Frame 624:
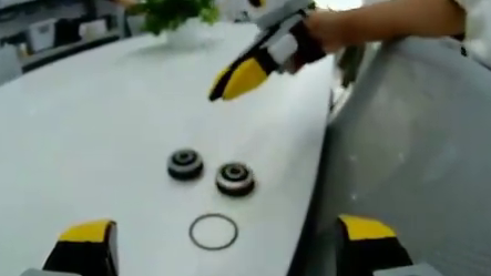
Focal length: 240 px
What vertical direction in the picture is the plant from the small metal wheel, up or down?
up
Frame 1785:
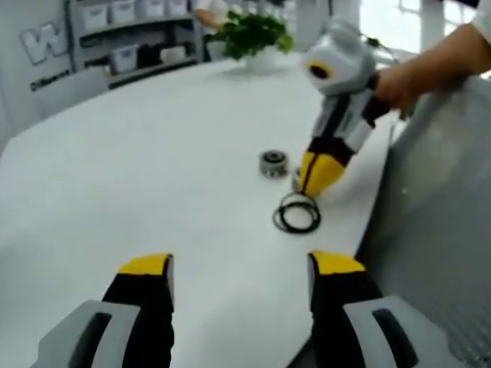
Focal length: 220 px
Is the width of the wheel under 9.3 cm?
yep
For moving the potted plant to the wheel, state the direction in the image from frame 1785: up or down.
down
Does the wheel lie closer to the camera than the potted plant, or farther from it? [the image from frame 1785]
closer
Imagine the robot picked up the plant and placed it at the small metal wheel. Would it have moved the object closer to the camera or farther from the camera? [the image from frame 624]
closer
